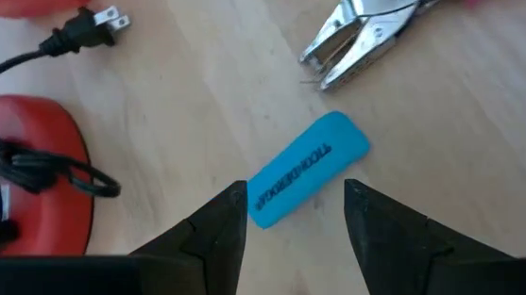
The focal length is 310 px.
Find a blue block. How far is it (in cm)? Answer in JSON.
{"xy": [305, 168], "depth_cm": 12.6}
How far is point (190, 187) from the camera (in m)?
0.16
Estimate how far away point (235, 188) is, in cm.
9.9
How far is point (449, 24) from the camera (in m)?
0.11
